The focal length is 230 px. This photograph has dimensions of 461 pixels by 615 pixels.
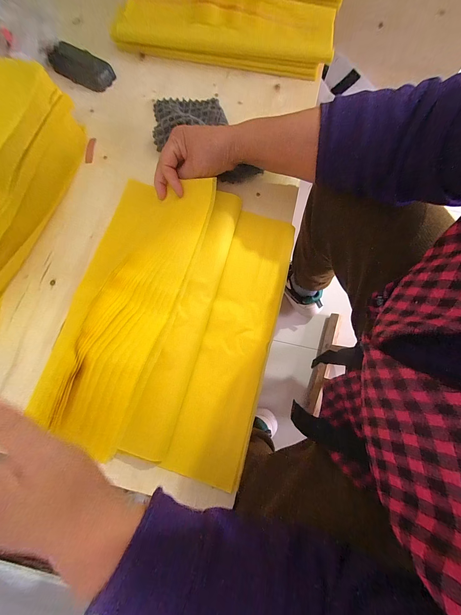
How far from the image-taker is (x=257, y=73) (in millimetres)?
419

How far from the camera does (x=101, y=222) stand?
13.77 inches

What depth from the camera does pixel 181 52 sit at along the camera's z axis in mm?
408

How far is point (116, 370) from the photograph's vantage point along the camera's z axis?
0.823ft

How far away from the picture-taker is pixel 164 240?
30.7 cm

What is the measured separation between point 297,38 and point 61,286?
0.565 metres

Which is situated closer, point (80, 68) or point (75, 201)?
point (75, 201)

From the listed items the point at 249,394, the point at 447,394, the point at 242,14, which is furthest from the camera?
the point at 242,14

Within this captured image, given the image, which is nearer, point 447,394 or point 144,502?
point 447,394

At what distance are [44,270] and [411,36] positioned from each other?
94.3 cm

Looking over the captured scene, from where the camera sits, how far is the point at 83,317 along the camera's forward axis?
0.890 ft

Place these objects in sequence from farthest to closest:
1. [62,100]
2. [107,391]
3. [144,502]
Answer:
[62,100] > [107,391] > [144,502]

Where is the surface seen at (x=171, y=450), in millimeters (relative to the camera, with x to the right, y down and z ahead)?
(-69, 167, 268)

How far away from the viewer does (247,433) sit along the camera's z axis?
283 mm

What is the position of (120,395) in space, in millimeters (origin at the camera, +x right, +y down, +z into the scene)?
(-120, 96, 252)

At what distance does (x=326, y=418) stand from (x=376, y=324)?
16.8cm

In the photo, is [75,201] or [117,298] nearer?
[117,298]

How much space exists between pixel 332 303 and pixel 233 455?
57.9 centimetres

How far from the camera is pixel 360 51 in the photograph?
1.891 feet

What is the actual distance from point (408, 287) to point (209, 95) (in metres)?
0.468

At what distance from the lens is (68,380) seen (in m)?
0.240

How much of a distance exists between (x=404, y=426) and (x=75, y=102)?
25.52 inches

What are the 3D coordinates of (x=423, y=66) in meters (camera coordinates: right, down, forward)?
(0.507, -0.634, 0.604)
